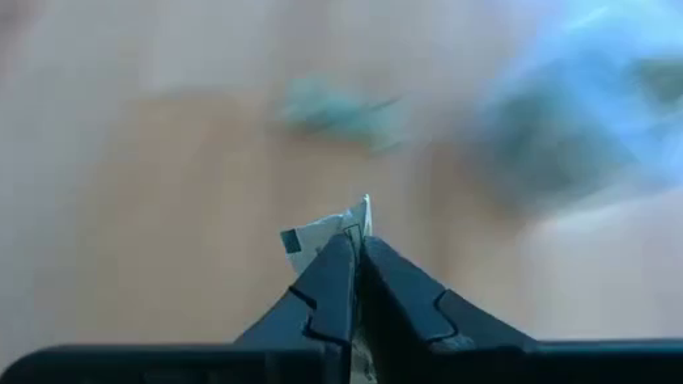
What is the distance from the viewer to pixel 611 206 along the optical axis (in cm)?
25.7

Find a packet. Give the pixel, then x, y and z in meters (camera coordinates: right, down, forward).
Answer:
(330, 231), at (-0.003, 0.010, 0.109)

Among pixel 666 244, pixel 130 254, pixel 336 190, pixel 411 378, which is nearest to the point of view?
pixel 411 378

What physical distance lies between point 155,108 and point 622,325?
0.816 ft

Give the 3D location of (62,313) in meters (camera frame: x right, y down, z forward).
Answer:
(-0.088, 0.038, 0.130)

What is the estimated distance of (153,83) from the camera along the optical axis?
0.560 feet

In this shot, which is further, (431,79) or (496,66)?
(496,66)

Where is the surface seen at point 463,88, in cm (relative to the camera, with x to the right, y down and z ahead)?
(6.9, -5.9, 24.5)

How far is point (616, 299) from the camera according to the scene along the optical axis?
0.230 m

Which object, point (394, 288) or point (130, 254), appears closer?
point (394, 288)

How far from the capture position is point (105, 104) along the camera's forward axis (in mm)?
160

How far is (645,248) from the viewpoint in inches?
10.04

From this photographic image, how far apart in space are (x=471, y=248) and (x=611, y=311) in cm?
8.8

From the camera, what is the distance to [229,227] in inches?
6.37

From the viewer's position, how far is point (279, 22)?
0.685ft

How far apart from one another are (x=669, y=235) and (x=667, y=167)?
151 millimetres

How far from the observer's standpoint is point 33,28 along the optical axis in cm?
15.9

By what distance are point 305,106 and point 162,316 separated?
4.15 inches
